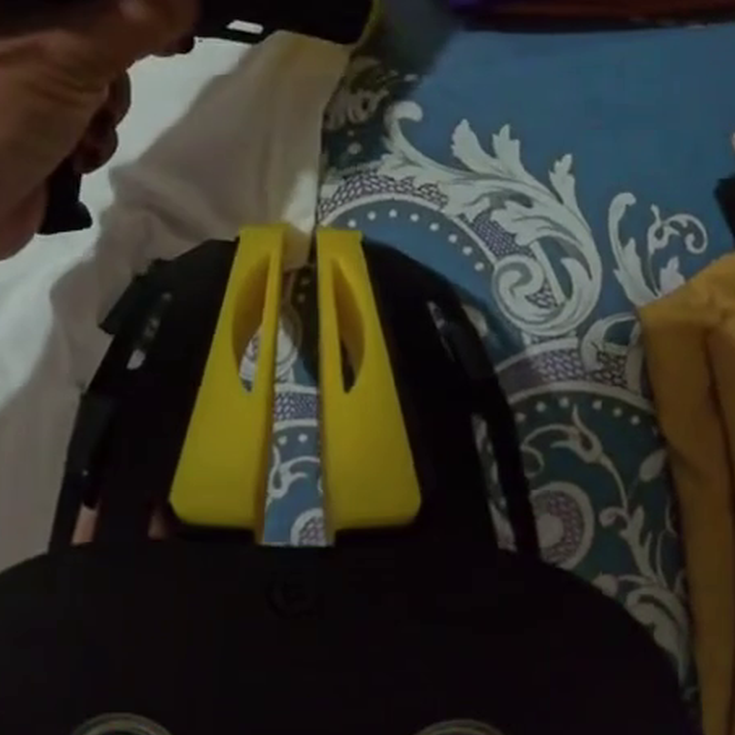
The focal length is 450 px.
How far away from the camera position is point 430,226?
22.4 centimetres

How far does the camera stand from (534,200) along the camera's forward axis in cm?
21.6

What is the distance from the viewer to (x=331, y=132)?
240 millimetres

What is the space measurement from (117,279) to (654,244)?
30.7 centimetres

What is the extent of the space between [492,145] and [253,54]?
17.9 cm

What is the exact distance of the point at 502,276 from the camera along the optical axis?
0.708 ft

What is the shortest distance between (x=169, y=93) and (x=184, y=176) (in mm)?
83

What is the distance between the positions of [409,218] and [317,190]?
54 millimetres

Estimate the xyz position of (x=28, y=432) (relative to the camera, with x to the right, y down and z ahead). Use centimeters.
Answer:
(-21.9, 5.6, 25.1)

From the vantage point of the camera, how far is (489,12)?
0.746 ft

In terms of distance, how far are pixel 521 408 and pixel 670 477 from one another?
3.32 inches

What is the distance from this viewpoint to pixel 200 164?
25.2 cm

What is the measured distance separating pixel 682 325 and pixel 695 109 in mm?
136

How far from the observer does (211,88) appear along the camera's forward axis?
0.26m

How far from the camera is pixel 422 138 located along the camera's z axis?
0.23 m

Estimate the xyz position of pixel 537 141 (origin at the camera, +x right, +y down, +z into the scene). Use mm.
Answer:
(97, -115, 218)

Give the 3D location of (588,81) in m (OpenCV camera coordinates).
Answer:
(0.137, -0.155, 0.215)

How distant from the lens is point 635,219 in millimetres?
207
